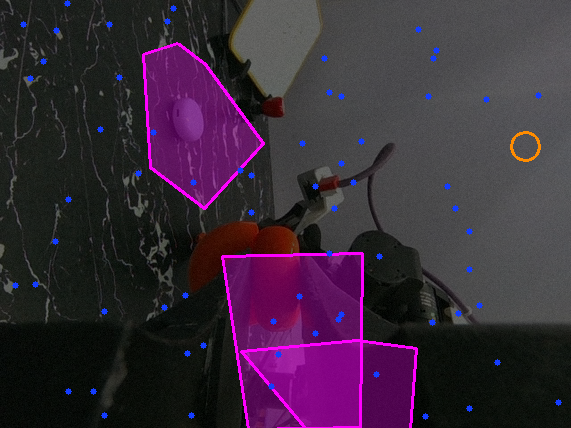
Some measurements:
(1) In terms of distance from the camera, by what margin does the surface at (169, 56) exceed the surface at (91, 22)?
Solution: 11.7 centimeters
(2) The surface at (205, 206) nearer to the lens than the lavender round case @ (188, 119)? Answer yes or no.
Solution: No
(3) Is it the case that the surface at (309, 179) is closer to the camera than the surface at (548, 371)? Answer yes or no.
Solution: No
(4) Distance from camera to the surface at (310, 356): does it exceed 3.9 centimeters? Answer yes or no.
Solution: Yes
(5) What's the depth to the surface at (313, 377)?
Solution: 9.0 centimeters
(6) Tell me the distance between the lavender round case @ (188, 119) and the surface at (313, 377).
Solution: 35.0 centimeters
